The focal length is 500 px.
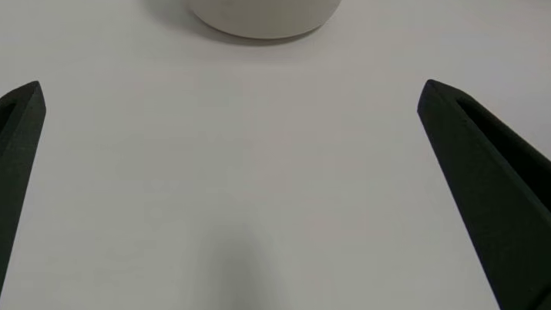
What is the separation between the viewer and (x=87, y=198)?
21.8cm

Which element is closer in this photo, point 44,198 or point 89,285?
point 89,285

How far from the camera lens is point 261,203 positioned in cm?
22.5

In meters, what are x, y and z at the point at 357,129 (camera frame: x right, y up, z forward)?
(0.041, 0.014, 0.264)

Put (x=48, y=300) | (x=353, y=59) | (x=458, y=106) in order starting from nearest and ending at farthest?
(x=458, y=106) → (x=48, y=300) → (x=353, y=59)

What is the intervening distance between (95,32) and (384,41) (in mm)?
187

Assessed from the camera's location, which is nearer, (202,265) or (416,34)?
(202,265)

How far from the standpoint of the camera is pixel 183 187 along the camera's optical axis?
0.23m

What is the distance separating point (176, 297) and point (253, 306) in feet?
0.10

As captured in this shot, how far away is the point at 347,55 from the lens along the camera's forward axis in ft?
1.01

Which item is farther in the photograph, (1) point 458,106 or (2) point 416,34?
(2) point 416,34

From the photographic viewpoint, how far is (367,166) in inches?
9.69

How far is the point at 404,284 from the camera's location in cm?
20.5

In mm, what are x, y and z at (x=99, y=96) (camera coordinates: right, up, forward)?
(-98, 33, 266)

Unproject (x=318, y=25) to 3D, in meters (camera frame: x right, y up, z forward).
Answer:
(0.027, 0.082, 0.317)

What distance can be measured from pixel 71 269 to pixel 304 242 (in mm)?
96

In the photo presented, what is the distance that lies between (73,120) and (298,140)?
0.12 metres

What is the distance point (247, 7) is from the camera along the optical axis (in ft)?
0.94

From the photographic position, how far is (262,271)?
202 millimetres

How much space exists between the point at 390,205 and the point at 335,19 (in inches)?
6.09

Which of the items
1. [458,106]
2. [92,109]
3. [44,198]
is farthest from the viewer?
[92,109]

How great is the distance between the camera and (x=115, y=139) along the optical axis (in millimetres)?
245

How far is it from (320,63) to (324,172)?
8.6 centimetres
